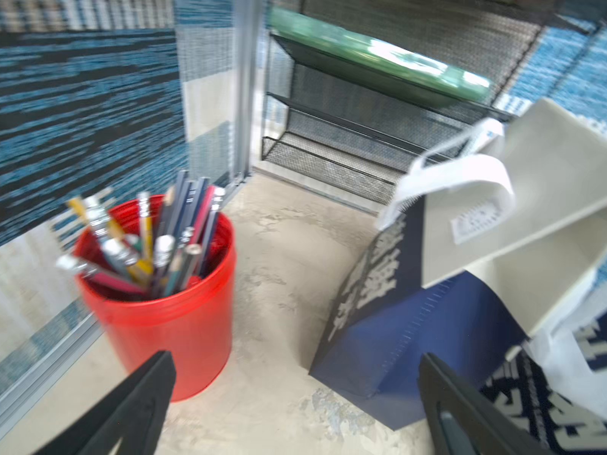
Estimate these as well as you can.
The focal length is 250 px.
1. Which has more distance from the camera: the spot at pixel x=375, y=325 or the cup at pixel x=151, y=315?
My answer is the spot at pixel x=375, y=325.
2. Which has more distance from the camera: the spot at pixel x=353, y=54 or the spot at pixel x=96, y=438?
My answer is the spot at pixel x=353, y=54.
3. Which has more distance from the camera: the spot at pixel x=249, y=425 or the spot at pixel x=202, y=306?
My answer is the spot at pixel x=249, y=425.
